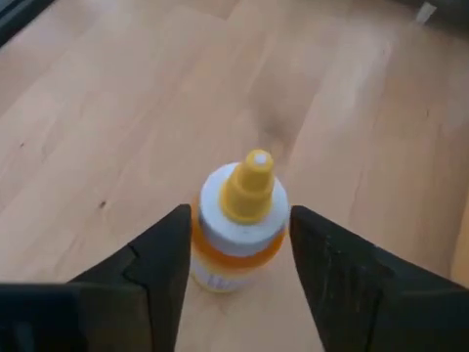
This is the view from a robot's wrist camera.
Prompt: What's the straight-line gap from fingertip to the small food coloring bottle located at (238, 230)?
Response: ~0.9 centimetres.

